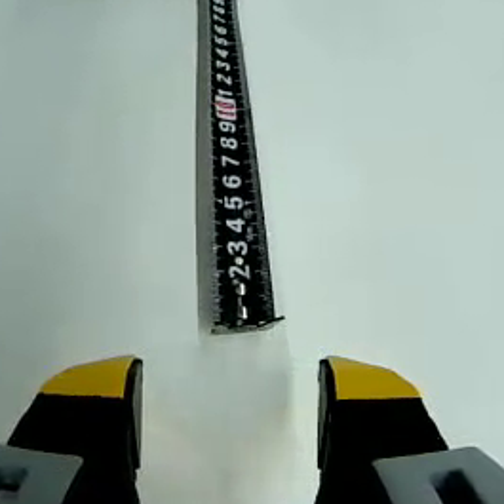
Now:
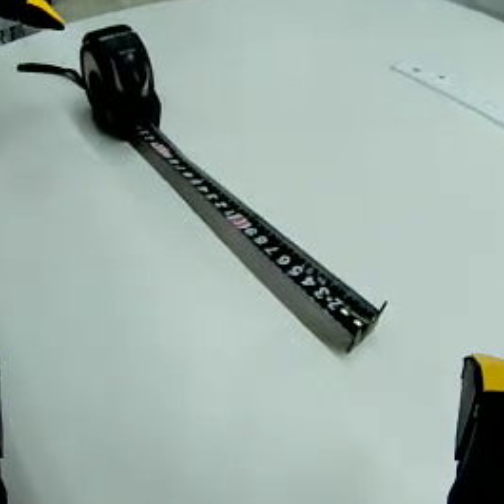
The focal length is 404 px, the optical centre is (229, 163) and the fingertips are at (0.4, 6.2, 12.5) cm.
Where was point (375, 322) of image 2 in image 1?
[264, 325]
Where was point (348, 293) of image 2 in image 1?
[262, 270]
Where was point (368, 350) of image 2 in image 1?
[237, 342]
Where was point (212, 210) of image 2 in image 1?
[208, 79]
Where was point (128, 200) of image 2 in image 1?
[149, 32]
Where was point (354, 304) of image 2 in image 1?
[255, 287]
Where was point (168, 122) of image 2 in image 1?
out of view
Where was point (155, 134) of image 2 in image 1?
out of view
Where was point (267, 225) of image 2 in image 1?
[248, 130]
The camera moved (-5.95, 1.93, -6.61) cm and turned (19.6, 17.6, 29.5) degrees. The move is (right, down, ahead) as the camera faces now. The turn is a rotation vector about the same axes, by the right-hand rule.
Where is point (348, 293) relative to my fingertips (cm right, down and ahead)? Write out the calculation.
In image 1: (262, 270)
Lens distortion: large, but it mostly cancels out here
Corrected for the turn = (262, 270) rotated by (-19.6, -17.6, -29.5) degrees = (233, 431)
Shift in y = 431 - 293 = 138 px
Pixels from centre = 431 - 163 = 268 px
Depth = (focal length × move down - pixels from centre × move ahead) / shift = (404 × 1.93 - 268 × (-6.61)) / 138 = (779.72 - (-1771.48)) / 138 = 2551.2 / 138 = 18.5 cm
Right of the camera ≈ 5.8 cm
Down from the camera ≈ 6.4 cm
Offset = (right, down, depth) - fingertips = (5.8, 6.4, 18.5) - (0.4, 6.2, 12.5) = (5.4, 0.2, 6.0) cm
Would the fingertips close on that exact spot? no
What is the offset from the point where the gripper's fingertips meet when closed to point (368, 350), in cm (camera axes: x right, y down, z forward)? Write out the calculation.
In image 1: (237, 342)
Lens distortion: large, but it mostly cancels out here
Corrected for the turn = (237, 342) rotated by (-19.6, -17.6, -29.5) degrees = (254, 539)
Shift in y = 539 - 350 = 189 px
Pixels from centre = 539 - 163 = 376 px
Depth = (focal length × move down - pixels from centre × move ahead) / shift = (404 × 1.93 - 376 × (-6.61)) / 189 = (779.72 - (-2485.36)) / 189 = 3265.08 / 189 = 17.3 cm
Right of the camera ≈ 6.7 cm
Down from the camera ≈ 9.1 cm
Offset = (right, down, depth) - fingertips = (6.7, 9.1, 17.3) - (0.4, 6.2, 12.5) = (6.3, 2.9, 4.8) cm
Would the fingertips close on that exact spot? no
